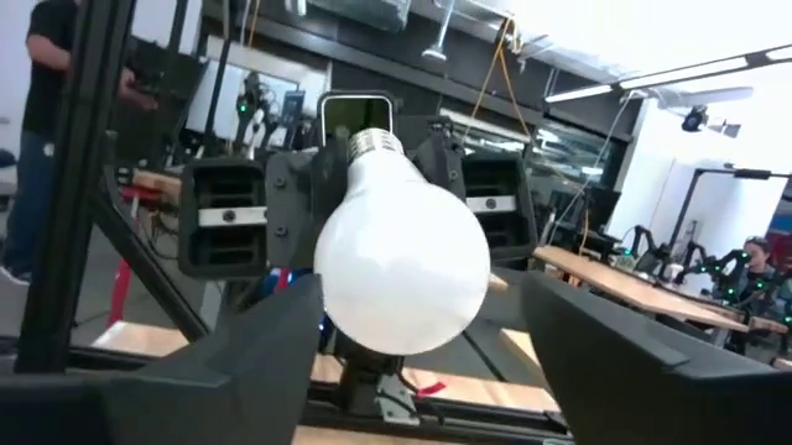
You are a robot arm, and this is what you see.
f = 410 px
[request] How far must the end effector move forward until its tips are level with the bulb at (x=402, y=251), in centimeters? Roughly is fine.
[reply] 1 centimeter.
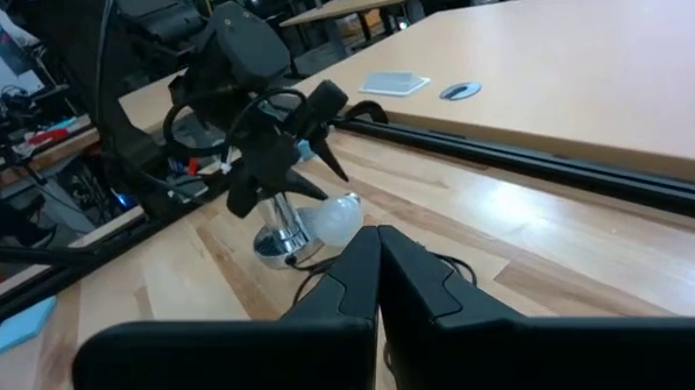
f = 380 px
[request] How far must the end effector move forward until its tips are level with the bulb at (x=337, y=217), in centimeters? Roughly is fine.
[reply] 29 centimeters.
